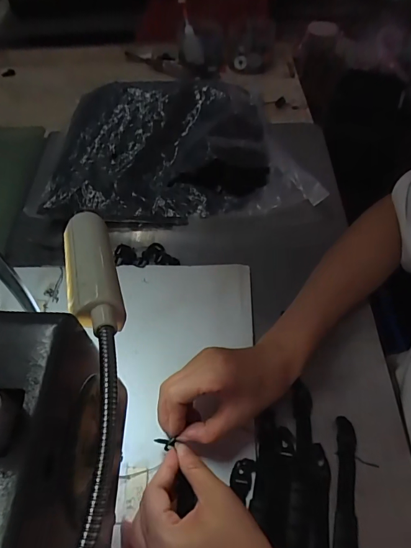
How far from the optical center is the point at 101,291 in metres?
0.163

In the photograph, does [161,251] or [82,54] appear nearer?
[161,251]

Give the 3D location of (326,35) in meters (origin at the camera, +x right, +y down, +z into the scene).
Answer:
(0.280, -0.550, 0.879)

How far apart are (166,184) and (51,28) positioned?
2.861ft

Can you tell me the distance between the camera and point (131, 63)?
70.1cm

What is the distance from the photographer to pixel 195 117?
52.9cm

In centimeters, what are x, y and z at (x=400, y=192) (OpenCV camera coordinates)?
(20.2, -8.4, 39.5)

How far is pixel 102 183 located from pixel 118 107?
0.434ft

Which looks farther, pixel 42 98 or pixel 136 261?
pixel 42 98

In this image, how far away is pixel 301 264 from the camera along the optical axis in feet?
1.984

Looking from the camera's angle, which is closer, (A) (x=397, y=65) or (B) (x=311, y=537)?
(B) (x=311, y=537)

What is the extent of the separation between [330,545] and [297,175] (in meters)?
0.378

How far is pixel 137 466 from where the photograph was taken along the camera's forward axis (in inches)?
12.64

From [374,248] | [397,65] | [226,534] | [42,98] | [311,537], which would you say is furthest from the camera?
[397,65]

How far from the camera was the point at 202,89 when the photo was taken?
22.30 inches

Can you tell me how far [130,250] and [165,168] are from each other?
118mm

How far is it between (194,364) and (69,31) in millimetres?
1144

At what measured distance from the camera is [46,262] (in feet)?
1.438

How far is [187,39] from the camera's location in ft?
2.110

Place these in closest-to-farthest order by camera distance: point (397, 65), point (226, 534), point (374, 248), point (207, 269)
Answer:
point (226, 534) < point (374, 248) < point (207, 269) < point (397, 65)

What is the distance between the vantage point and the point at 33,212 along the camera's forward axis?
45.0cm

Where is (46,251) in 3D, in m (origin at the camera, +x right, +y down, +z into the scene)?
(-0.186, -0.026, 0.448)

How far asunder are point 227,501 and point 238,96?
531mm
